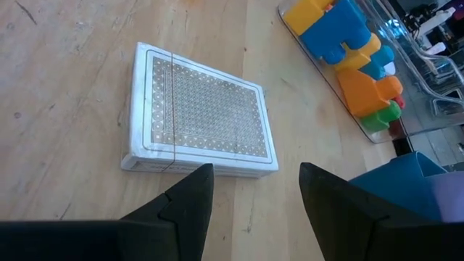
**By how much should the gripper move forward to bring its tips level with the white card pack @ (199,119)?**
Approximately 2.8 centimeters.

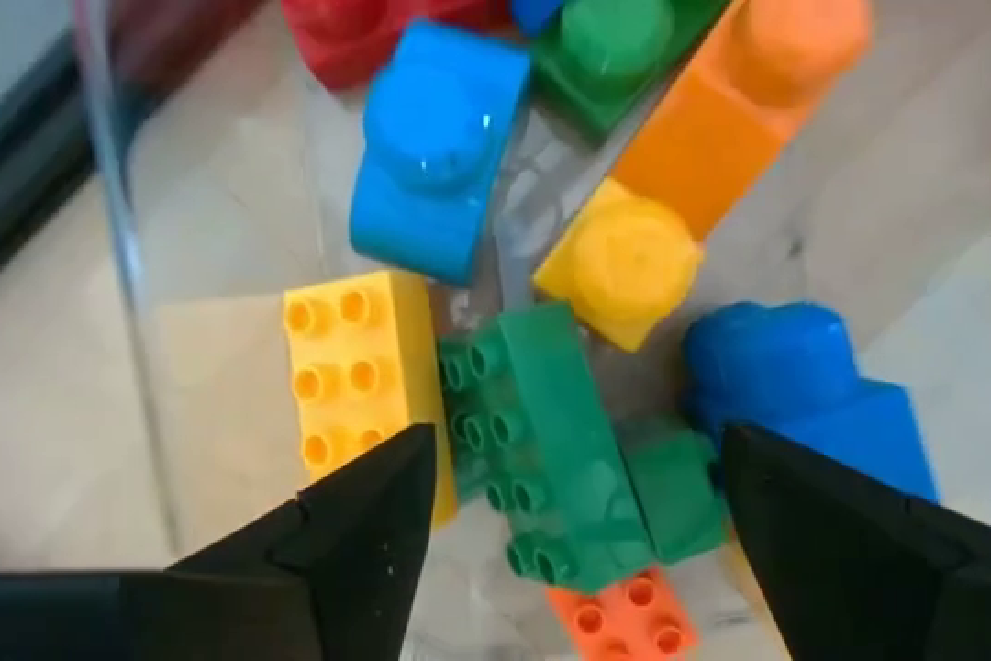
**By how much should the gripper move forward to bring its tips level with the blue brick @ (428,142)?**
Approximately 3.8 centimeters.

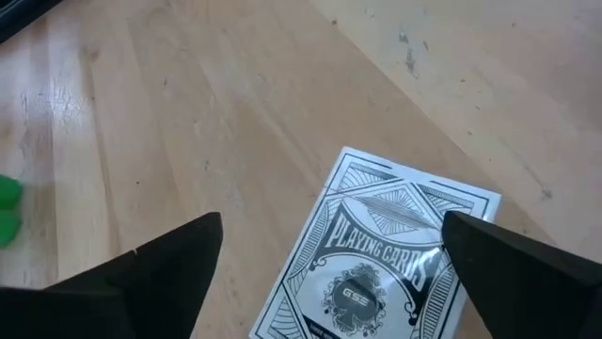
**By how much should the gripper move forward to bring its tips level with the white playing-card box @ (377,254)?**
Approximately 1.4 centimeters.

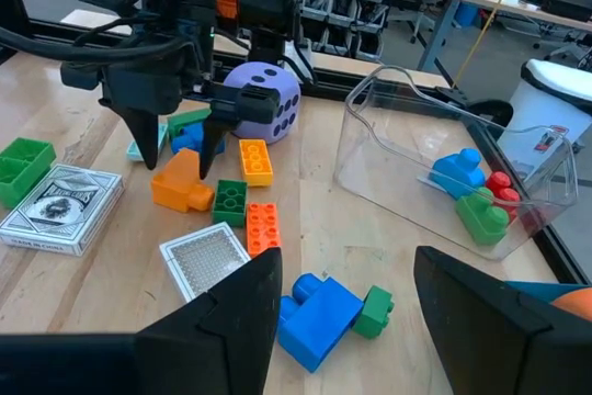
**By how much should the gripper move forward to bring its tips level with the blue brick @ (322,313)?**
Approximately 13.8 centimeters.

